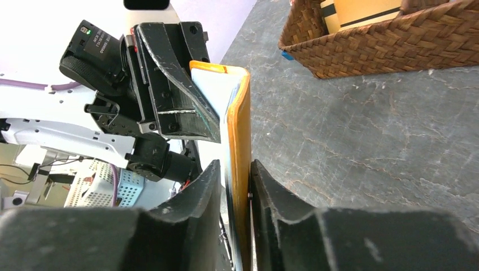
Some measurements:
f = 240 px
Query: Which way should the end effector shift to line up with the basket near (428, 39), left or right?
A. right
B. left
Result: A
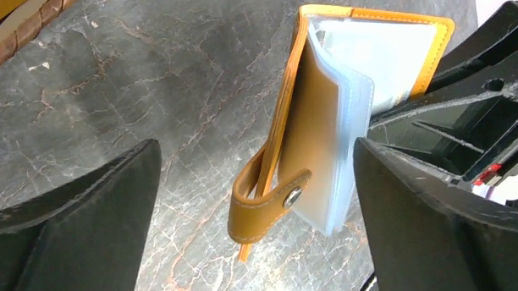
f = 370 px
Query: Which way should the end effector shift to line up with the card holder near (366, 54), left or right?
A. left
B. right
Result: B
